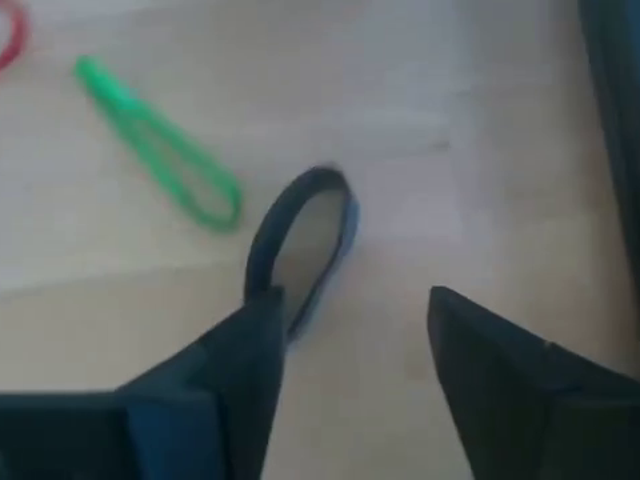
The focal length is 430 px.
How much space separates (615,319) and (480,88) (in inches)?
3.50

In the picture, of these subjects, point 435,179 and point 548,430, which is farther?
point 435,179

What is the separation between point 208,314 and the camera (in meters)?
0.145

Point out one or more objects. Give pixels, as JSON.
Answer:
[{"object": "dark rubber band", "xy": [302, 240]}]

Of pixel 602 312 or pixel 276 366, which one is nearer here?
pixel 276 366

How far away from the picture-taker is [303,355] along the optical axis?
5.65 inches

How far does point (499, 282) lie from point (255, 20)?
124 mm

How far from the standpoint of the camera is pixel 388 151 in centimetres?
14.7

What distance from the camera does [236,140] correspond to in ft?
0.492

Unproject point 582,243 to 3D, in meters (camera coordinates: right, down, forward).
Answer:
(0.087, 0.001, 0.143)

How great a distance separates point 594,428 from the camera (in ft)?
0.171

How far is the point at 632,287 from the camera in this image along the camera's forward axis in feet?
0.463

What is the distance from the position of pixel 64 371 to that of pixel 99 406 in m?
0.136

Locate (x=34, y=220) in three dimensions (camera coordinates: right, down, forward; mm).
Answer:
(-100, -7, 151)

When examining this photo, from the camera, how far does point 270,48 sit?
15.2 cm

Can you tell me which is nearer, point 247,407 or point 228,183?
point 247,407

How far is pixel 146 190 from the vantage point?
150 mm

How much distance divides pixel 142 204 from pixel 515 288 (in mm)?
129
